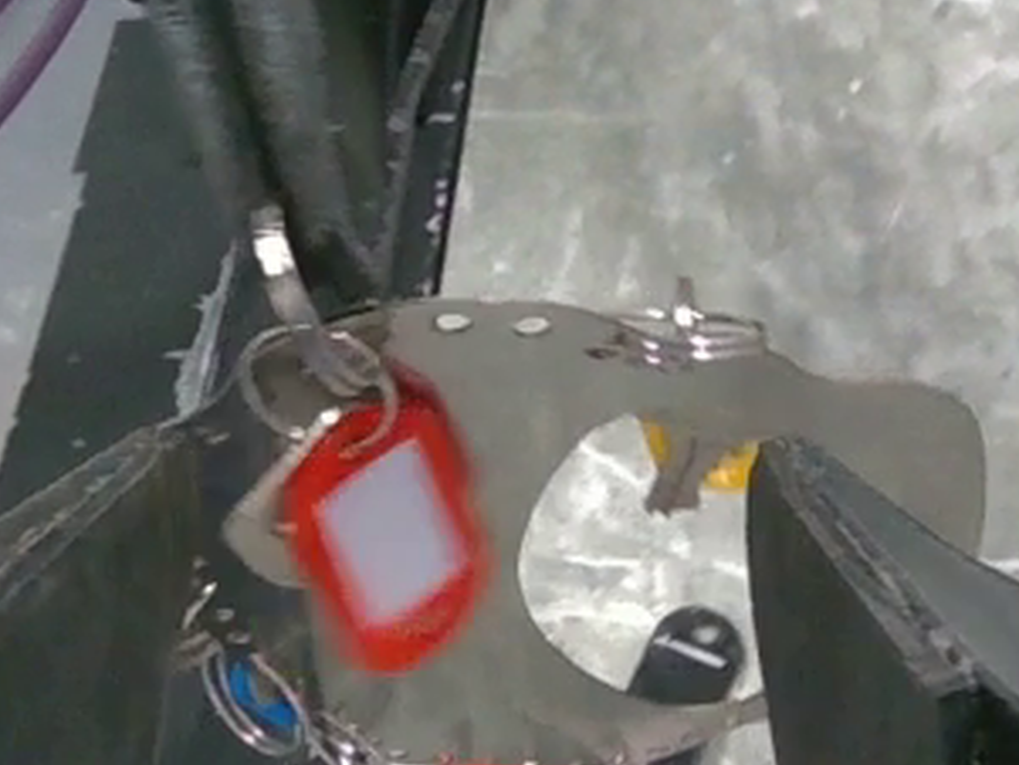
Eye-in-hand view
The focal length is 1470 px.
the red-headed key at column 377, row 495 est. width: 0.021 m
